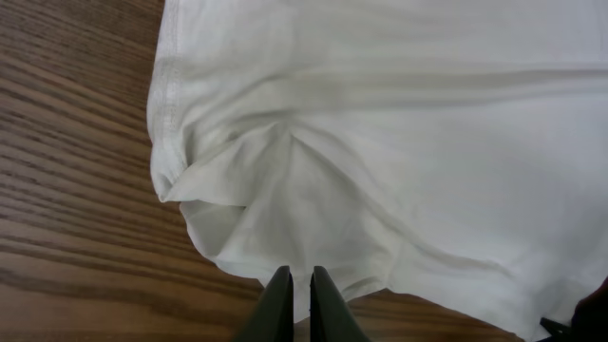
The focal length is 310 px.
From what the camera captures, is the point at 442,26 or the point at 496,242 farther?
the point at 496,242

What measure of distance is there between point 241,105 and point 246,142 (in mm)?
22

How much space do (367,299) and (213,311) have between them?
5.61 inches

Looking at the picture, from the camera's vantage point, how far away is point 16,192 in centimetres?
15.1

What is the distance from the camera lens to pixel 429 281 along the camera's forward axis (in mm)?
314

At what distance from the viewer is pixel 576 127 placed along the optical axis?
1.025ft

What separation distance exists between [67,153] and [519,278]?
18.75 inches

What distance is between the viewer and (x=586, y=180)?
36.3cm

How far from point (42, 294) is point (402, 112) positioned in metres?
0.25

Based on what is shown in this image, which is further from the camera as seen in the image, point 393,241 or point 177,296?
point 393,241

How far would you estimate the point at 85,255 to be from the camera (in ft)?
0.57

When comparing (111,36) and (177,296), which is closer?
(111,36)

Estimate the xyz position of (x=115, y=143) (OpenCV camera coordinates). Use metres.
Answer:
(-0.099, -0.015, 0.160)

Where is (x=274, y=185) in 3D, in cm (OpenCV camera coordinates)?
(-2.0, 0.9, 20.2)

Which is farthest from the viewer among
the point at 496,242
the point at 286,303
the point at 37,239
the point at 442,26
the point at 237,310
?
the point at 496,242

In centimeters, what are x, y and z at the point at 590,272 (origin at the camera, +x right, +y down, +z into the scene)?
(43.9, 15.4, 47.0)

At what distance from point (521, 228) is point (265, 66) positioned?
13.41 inches

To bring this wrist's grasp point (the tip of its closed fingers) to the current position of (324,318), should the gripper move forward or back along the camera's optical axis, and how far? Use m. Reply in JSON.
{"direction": "back", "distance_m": 0.032}

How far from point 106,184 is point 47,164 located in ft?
0.09

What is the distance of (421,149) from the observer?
0.794 feet

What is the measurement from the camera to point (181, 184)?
17.1 centimetres

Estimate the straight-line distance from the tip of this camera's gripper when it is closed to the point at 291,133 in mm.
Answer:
115

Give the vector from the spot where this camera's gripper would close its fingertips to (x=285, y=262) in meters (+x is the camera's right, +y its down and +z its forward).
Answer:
(-0.013, 0.032, 0.129)

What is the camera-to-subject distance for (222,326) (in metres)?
0.23

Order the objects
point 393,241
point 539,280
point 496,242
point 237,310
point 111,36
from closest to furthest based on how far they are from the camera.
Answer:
point 111,36, point 237,310, point 393,241, point 496,242, point 539,280

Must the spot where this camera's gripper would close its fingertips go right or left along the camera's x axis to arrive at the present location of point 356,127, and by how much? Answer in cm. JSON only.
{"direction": "right", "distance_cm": 3.7}

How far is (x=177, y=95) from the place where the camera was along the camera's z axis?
160 millimetres
